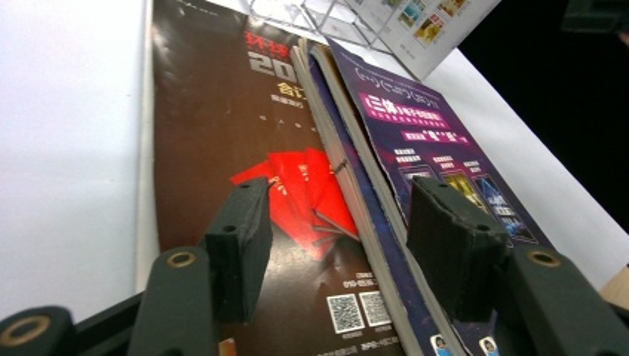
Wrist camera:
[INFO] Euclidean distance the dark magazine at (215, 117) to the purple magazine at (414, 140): 154 mm.
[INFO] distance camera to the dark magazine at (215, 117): 186 mm.
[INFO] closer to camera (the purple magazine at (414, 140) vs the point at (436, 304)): The point at (436, 304).
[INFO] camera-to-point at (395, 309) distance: 161 mm.
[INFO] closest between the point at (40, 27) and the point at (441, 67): The point at (40, 27).
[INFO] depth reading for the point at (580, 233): 369 mm.
